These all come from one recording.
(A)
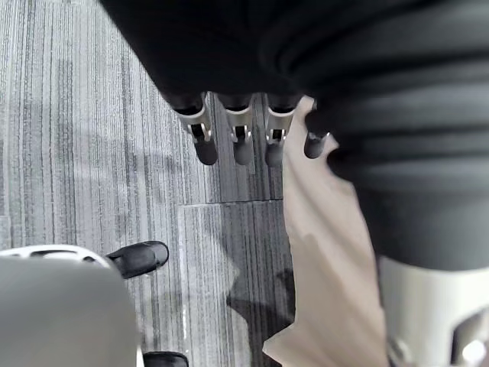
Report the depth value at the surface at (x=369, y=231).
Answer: 7.0 cm
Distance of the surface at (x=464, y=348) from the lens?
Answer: 6.0 cm
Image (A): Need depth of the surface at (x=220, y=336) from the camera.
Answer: 59.7 cm
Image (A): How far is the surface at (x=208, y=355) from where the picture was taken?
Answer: 58.5 cm
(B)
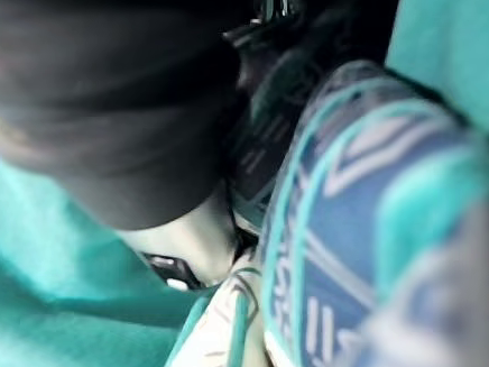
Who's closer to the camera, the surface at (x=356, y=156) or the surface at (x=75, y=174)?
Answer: the surface at (x=356, y=156)
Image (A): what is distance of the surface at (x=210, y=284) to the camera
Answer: 59.4 cm
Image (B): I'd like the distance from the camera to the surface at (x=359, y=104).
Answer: 5.3 cm
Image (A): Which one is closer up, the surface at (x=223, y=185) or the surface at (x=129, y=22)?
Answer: the surface at (x=129, y=22)
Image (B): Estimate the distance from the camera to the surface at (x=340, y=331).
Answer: 4.9 cm
